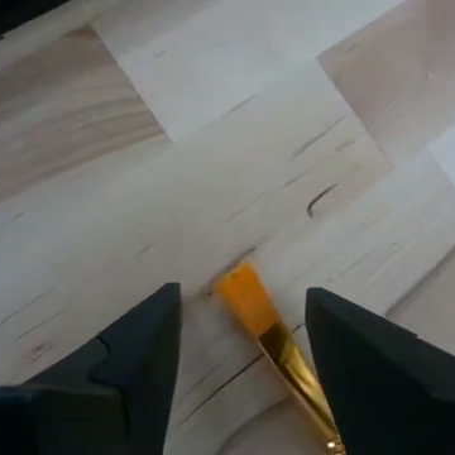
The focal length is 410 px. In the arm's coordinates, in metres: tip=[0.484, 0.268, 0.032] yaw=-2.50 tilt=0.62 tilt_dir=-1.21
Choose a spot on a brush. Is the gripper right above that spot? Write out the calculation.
Brush: at (242, 290)
Spot straight below the gripper: (242, 303)
Gap right in the image ≈ 0.000 m
Gap up in the image ≈ 0.003 m
Image right, in the arm's axes = (cos(yaw), sin(yaw)) = (cos(-2.50), sin(-2.50)) = (-0.801, -0.598)
Image up, in the arm's axes = (-sin(yaw), cos(yaw)) = (0.598, -0.801)
Move = gap right × image right + gap up × image up = 0.000 × (-0.801, -0.598) + 0.003 × (0.598, -0.801) = (0.002, -0.002) m
New position = tip + move = (0.484, 0.268) + (0.002, -0.002) = (0.486, 0.266) m
Distance to move = √(0.002² + (-0.002)²) = 0.003 m
Lined up (within 0.02 m)? 0.003 < 0.02, so yes
